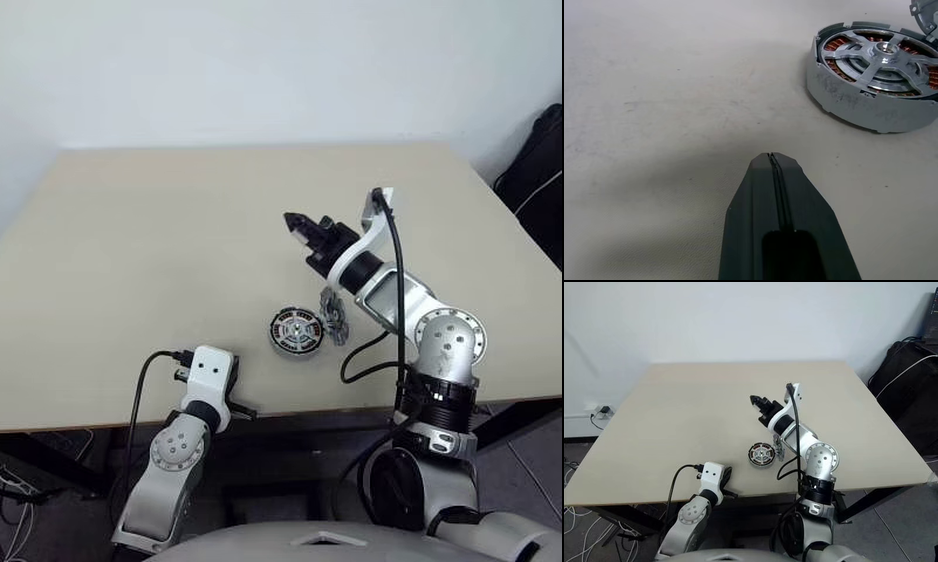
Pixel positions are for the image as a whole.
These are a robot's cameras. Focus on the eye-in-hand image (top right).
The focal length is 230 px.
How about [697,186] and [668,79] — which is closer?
[697,186]

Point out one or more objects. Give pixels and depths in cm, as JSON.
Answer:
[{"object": "rotor", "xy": [883, 56], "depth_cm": 14.6}]

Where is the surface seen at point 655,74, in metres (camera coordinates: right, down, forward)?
(-0.070, -0.048, 0.168)

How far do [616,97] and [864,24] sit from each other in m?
0.18

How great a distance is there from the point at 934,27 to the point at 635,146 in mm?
197

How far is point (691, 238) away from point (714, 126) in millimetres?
64

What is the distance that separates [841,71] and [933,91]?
52 mm

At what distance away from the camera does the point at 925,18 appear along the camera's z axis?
0.15 meters

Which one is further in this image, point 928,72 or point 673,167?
point 928,72

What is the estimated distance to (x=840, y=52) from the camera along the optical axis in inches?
5.85

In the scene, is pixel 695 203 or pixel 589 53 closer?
pixel 695 203

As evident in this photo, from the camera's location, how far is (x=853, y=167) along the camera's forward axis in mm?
121

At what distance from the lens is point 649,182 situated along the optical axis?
0.369 feet

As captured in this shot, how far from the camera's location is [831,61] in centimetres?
14.5

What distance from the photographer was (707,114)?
0.14 metres

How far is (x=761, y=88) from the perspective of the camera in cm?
16.1

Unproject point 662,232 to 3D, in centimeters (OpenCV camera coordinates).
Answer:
(-3.8, 4.0, 9.7)

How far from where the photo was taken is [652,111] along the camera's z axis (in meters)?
0.14
